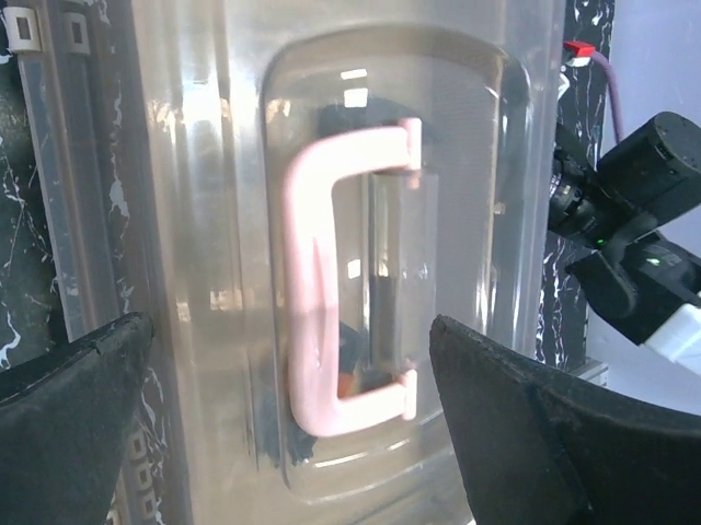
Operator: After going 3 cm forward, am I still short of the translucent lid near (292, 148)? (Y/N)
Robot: Y
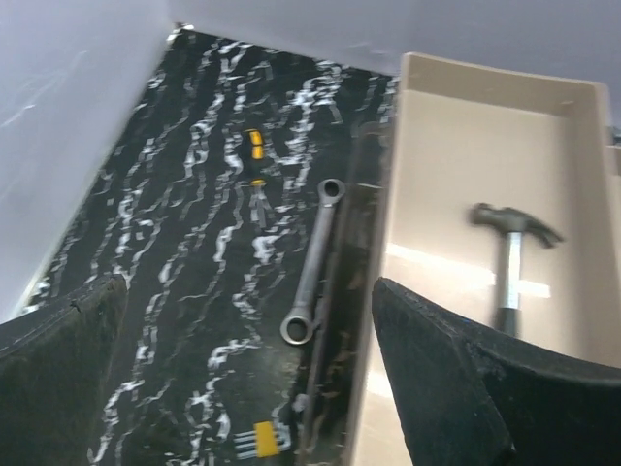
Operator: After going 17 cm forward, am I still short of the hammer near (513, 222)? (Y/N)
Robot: N
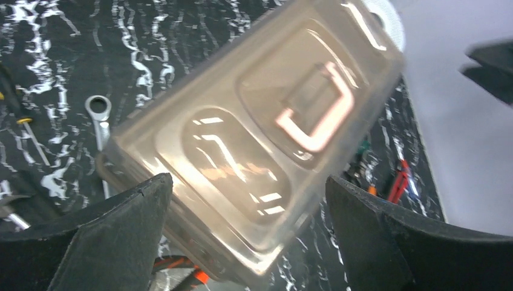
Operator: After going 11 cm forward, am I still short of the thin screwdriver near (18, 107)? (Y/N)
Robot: Y
